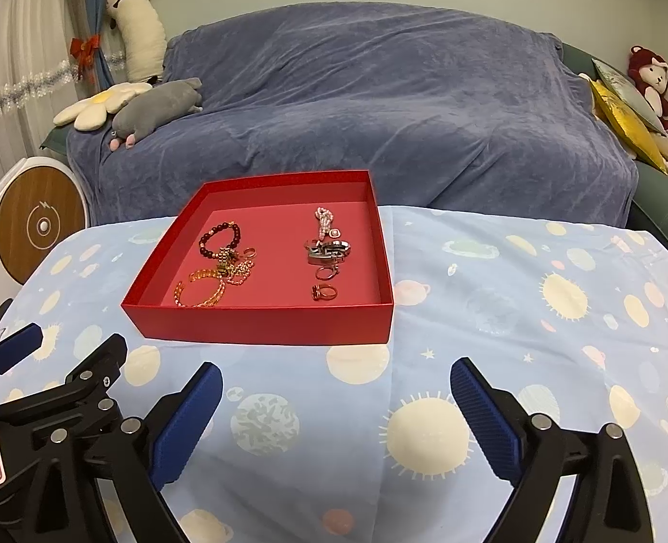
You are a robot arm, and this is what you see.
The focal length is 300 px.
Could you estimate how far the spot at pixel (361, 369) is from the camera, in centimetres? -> 22.3 cm.
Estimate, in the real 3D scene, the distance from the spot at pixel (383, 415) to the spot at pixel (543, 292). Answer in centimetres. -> 21.9 cm.
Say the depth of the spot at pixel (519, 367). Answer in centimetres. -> 20.6 cm.
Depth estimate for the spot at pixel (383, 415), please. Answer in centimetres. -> 19.3 cm.
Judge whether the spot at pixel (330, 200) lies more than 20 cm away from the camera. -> Yep.
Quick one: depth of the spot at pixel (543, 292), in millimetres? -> 263 mm.
